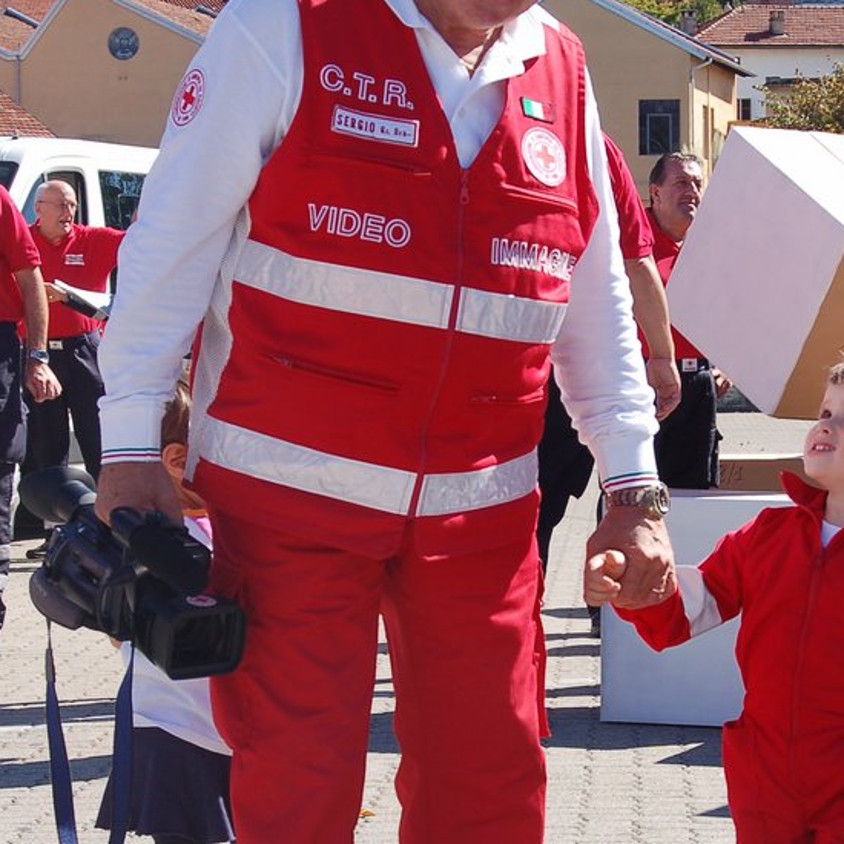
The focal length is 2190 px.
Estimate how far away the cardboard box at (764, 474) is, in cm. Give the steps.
Opposite edges: (719, 474), (800, 474)
Physical span ~ 29.9 cm
Apparent span = 800 - 719 = 81 px
Depth = focal length * physical span / apparent span = 2190 * 29.9 / 81 = 808.4 cm
